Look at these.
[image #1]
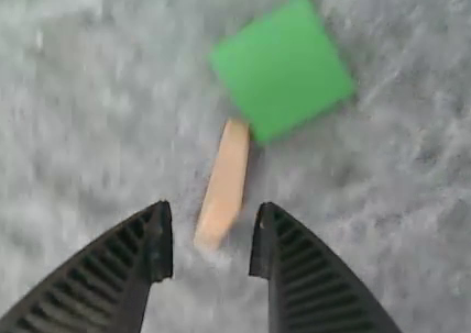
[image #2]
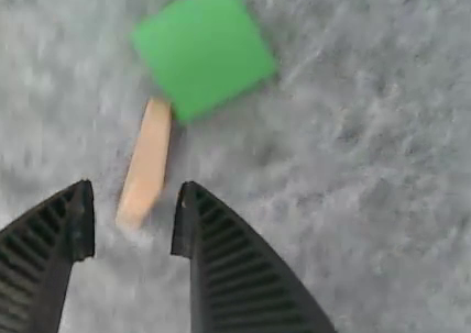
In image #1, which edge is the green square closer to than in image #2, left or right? right
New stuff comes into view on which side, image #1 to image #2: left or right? right
